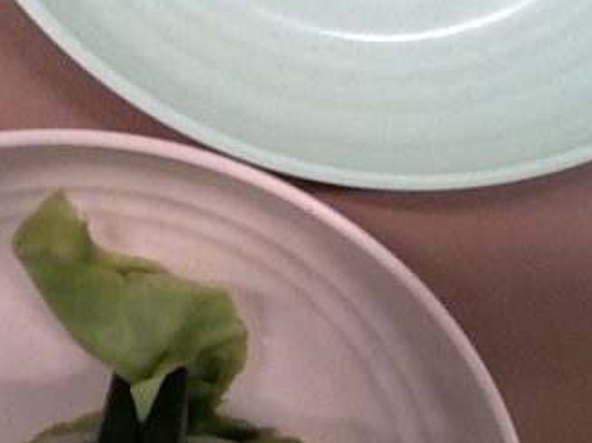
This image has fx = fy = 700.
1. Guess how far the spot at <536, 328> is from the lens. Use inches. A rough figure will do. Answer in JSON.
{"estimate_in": 7}
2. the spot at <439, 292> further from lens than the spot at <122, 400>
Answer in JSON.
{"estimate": true}
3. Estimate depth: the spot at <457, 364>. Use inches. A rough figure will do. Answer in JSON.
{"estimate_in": 6}
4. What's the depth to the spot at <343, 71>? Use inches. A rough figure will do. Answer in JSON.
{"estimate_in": 6}
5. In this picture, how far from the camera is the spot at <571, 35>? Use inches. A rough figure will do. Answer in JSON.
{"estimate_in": 6}
